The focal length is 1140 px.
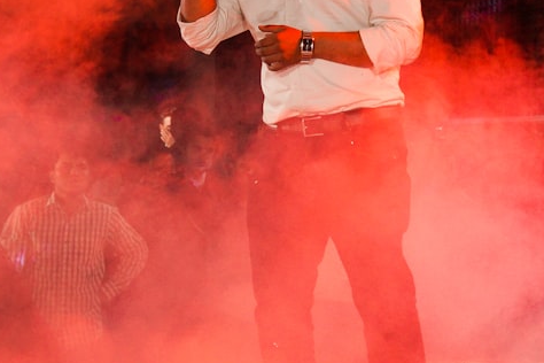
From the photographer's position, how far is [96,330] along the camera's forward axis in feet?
14.5

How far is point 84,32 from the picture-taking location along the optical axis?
29.7 ft

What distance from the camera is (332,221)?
264 centimetres

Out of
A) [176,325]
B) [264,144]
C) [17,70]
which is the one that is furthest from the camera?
[17,70]

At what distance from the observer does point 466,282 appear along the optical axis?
21.2 feet

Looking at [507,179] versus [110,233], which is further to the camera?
[507,179]

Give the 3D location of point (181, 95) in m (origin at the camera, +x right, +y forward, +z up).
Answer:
(-0.91, 11.42, 0.86)

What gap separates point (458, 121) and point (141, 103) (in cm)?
275

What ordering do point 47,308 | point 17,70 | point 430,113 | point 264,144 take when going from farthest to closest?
point 430,113, point 17,70, point 47,308, point 264,144

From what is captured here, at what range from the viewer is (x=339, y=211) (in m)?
2.62

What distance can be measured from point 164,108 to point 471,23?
14.6ft

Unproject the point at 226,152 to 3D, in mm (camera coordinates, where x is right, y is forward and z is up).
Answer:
(-274, 6886, 177)

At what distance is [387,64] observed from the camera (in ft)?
8.22

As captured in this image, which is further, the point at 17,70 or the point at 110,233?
the point at 17,70

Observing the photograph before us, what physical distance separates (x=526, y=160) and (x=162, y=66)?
3946 mm

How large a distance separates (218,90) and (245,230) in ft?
19.1

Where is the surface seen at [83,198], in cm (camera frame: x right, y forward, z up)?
(-75, 449, -7)

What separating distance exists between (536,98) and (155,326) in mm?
5871

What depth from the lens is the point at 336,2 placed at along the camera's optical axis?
8.55 ft

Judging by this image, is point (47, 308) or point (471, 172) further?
point (471, 172)

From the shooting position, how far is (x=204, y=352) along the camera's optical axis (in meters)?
5.01

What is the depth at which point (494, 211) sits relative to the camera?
22.6 ft

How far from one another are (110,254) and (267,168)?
6.77 ft
